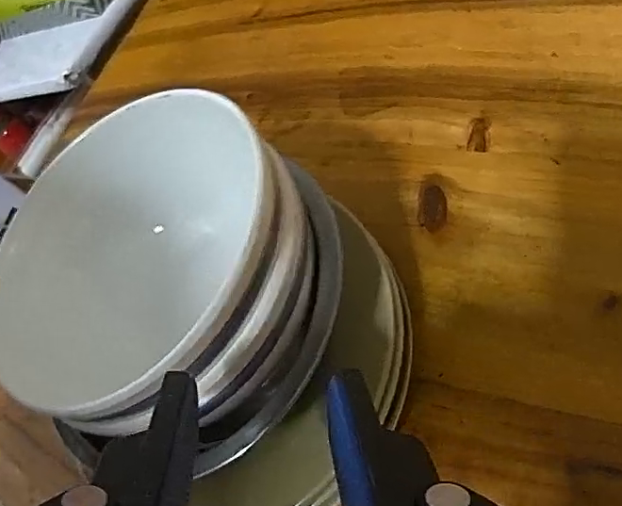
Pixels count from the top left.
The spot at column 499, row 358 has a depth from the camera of 195 mm.
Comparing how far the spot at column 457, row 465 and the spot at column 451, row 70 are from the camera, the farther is the spot at column 451, row 70.
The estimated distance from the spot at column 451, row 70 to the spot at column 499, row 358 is 145 mm.
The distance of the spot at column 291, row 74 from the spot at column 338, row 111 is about 52 mm.
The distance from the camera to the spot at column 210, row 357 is 144 mm.
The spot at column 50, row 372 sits 161 mm from the camera.
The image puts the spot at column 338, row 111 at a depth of 290 mm.
